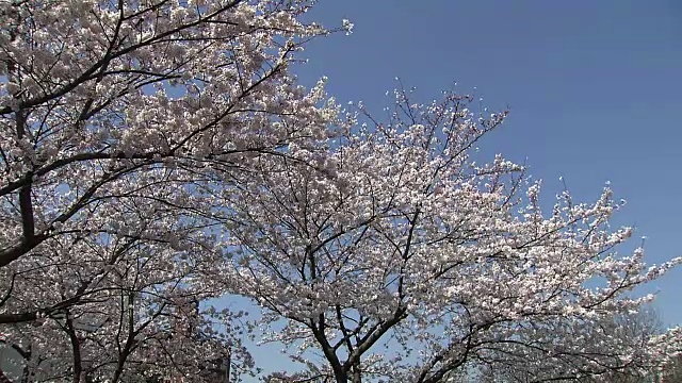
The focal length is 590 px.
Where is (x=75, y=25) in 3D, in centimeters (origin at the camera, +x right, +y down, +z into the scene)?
(-235, -147, 520)

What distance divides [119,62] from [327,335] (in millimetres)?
5893

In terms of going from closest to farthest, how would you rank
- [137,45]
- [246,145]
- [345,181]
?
[137,45]
[246,145]
[345,181]

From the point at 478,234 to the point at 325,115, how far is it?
320cm

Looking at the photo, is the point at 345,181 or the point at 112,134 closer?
the point at 112,134

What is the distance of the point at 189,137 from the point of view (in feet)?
18.2

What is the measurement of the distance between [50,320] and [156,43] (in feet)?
18.4

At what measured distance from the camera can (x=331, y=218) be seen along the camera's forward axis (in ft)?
28.6

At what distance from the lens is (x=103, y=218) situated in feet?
27.2

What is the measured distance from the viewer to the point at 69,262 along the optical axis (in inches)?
278

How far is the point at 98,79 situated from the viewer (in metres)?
5.71

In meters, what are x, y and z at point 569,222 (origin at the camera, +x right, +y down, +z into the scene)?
(3.56, 0.49, 9.15)

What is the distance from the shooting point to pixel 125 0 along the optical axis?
17.0 ft

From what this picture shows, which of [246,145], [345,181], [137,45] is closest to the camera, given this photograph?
[137,45]

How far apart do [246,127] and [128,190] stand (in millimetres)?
2301

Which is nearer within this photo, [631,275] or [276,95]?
[276,95]

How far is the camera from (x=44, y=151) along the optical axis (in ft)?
17.4

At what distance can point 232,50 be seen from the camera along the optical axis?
5965mm

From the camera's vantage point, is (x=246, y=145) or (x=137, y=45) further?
(x=246, y=145)

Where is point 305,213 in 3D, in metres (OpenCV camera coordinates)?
(-0.52, 0.32, 8.60)

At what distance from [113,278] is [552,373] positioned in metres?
6.79

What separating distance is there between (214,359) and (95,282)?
3.57 m

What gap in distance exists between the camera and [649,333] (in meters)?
10.7
